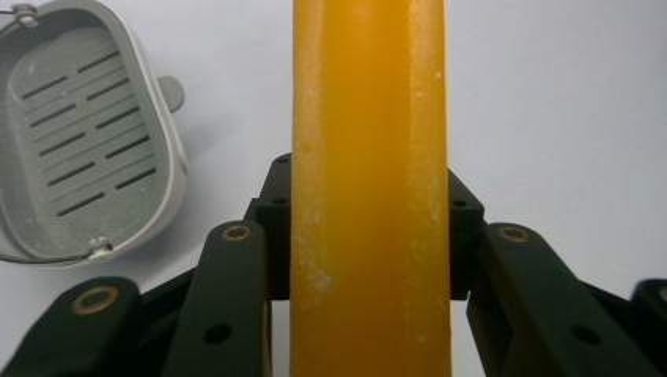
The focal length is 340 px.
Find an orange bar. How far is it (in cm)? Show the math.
Position in the image: (370, 189)
Edge pixels: (291, 188), (447, 188)
Size in the image = 447 - 291 = 156 px
True size: about 3.4 cm
Depth = focal length * true size / size in the image = 340 * 3.4 / 156 = 7.4 cm
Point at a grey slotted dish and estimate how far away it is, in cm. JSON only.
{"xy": [85, 132], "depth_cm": 16.5}
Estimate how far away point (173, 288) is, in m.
0.072
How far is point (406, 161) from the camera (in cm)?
7.2
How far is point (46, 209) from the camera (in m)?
0.158
